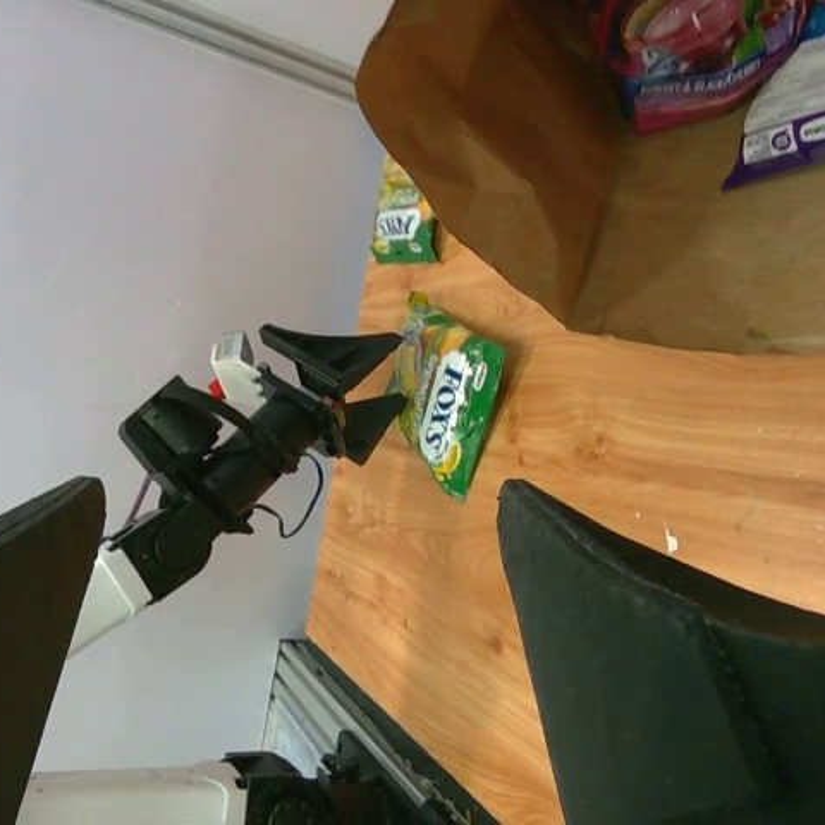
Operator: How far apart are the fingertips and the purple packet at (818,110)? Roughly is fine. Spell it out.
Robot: thirty-five centimetres
